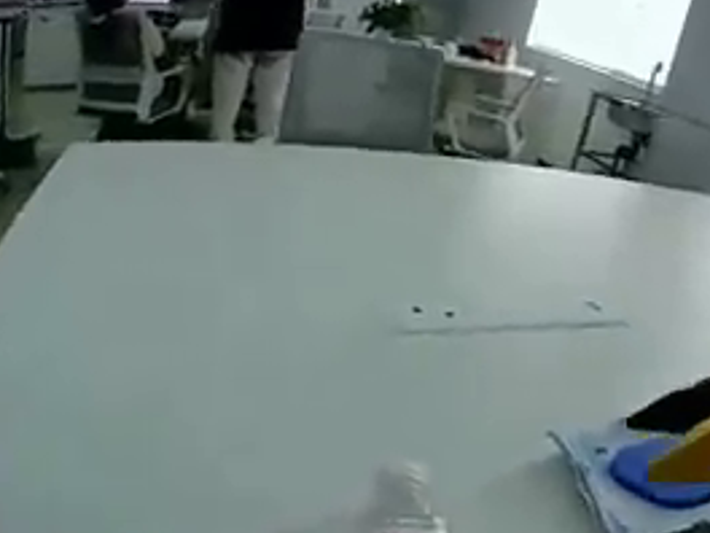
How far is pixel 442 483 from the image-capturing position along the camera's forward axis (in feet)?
1.218

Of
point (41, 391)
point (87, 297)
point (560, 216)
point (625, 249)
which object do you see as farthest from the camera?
point (560, 216)

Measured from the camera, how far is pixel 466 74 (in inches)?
139.57

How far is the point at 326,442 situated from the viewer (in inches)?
15.62

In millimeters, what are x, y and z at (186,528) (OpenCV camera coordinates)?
(-112, 155, 314)

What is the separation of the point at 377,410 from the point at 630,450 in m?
0.207

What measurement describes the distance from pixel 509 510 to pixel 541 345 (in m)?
0.232

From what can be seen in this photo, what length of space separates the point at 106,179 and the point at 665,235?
3.209 feet

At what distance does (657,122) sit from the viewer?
3043mm

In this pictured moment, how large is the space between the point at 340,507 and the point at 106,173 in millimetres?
695

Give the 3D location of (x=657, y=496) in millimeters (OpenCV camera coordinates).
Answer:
(219, 171, 351)

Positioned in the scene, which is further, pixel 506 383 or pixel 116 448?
pixel 506 383

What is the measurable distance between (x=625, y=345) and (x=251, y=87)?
253.5 cm

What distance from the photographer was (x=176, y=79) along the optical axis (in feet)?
9.055

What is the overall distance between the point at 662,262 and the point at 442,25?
584.4 cm

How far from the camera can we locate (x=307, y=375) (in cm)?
46.6

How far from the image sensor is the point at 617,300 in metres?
0.667

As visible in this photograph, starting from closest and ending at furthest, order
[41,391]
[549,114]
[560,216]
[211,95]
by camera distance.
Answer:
1. [41,391]
2. [560,216]
3. [211,95]
4. [549,114]

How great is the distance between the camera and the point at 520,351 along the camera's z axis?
532 millimetres

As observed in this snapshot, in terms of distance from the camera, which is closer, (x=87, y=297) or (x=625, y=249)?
(x=87, y=297)

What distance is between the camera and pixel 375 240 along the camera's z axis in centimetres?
72.1

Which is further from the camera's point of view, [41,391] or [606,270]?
[606,270]

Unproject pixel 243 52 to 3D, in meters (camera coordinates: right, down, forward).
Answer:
(-0.572, -1.014, 2.556)
